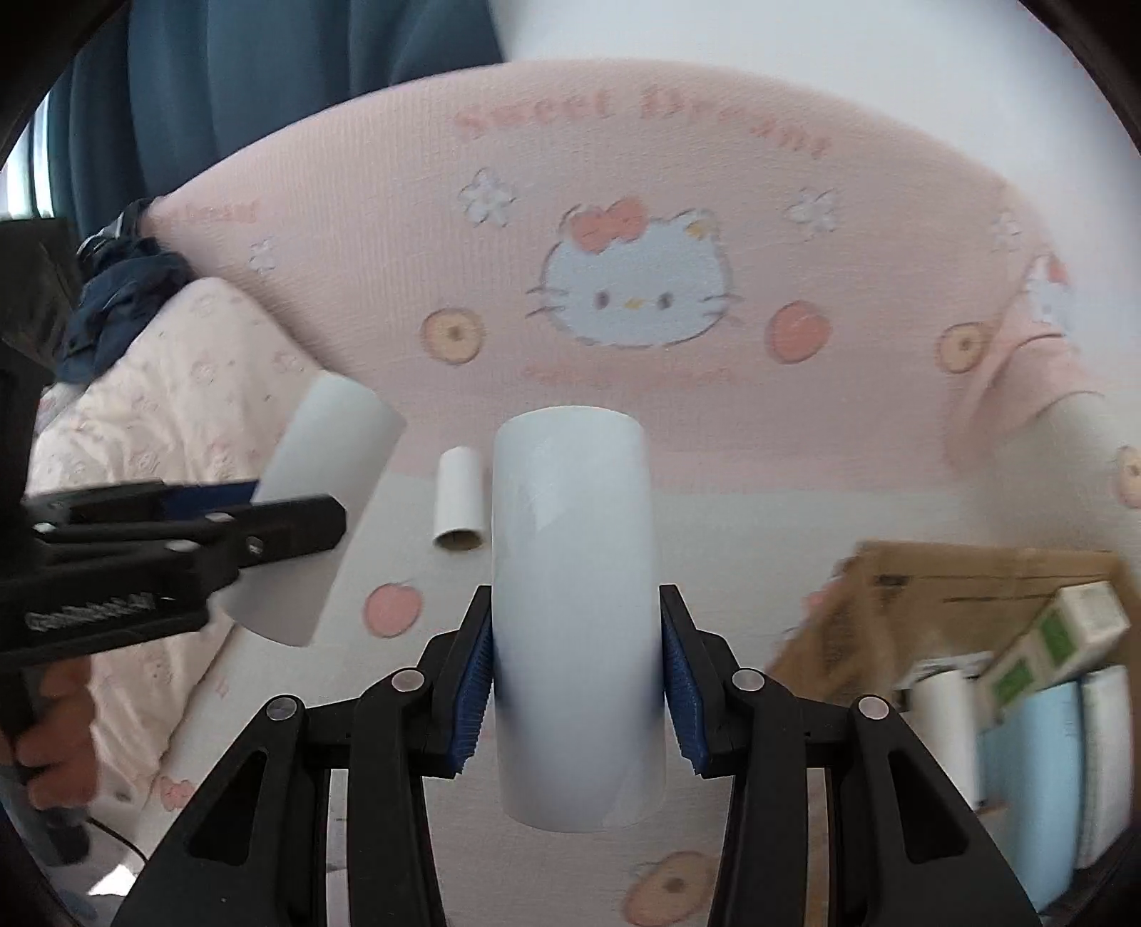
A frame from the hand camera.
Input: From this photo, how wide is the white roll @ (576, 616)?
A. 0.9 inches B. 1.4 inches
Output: B. 1.4 inches
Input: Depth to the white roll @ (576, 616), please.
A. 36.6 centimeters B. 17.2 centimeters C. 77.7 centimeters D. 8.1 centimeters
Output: D. 8.1 centimeters
